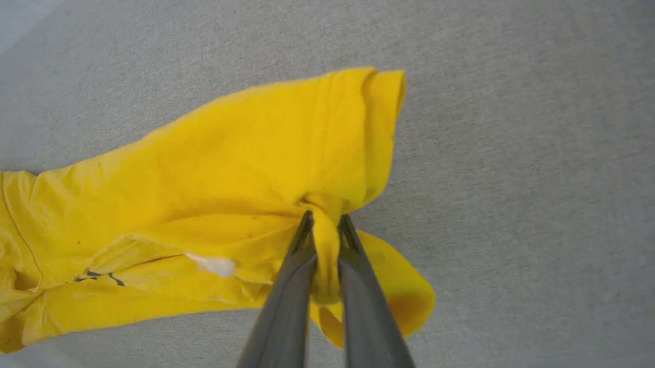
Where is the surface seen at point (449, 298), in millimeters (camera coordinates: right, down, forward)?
(69, 55, 141)

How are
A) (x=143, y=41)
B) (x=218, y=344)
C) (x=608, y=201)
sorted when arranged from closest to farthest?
1. (x=608, y=201)
2. (x=218, y=344)
3. (x=143, y=41)

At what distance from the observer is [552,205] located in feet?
0.415

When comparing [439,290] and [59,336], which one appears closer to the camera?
[439,290]

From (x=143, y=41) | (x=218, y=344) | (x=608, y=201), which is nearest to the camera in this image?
(x=608, y=201)

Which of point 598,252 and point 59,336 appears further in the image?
point 59,336

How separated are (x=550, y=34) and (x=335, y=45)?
0.399ft

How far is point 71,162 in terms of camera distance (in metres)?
0.222

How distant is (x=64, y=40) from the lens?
0.269m

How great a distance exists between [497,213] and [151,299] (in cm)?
25.7

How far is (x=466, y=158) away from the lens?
0.455ft

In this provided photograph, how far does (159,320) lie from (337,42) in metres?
0.250

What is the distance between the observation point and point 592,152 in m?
0.122

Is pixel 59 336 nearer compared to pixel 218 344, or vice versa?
pixel 218 344

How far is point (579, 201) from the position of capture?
0.403 ft

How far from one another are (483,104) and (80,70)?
36.0cm

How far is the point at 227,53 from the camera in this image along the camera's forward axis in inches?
7.24

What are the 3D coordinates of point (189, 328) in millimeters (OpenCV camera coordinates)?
(-109, 100, 193)

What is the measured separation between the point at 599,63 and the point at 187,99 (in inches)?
10.19

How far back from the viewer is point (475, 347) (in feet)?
0.457

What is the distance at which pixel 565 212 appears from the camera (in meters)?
0.125

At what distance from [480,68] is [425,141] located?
0.165 ft

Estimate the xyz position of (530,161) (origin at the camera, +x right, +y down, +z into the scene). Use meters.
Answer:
(0.107, -0.022, 0.130)
